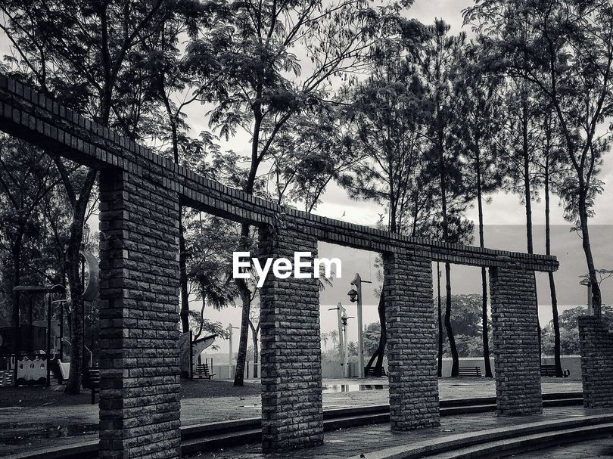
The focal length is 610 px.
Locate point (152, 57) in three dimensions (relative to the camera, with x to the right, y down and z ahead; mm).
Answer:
(-3623, -4074, 15063)

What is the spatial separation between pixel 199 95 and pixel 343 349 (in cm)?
1998

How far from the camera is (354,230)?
906 centimetres

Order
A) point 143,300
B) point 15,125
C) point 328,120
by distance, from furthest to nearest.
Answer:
point 328,120
point 143,300
point 15,125

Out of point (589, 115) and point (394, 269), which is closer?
point (394, 269)

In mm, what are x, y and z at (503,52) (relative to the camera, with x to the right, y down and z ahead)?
(6662, -5957, 20485)

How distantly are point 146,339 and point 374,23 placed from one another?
44.9 ft

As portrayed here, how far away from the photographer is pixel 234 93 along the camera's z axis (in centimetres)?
1679

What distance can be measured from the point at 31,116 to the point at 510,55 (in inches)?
753

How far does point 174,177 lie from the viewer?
6.32 meters

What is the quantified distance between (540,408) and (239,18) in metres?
12.7

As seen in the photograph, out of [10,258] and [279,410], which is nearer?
[279,410]

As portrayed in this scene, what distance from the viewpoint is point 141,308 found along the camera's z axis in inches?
222

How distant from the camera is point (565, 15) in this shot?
20.0 m

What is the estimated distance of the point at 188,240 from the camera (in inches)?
976

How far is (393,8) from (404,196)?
31.3 feet

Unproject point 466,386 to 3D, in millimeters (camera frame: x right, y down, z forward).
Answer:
(5285, 5195, 19529)

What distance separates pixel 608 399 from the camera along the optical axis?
40.6ft

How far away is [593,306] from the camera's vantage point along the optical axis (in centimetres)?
1777

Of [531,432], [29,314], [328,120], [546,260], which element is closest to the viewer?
[531,432]

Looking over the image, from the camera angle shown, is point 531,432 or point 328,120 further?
point 328,120

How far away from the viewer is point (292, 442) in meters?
7.62

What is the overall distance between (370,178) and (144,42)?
11.5 meters
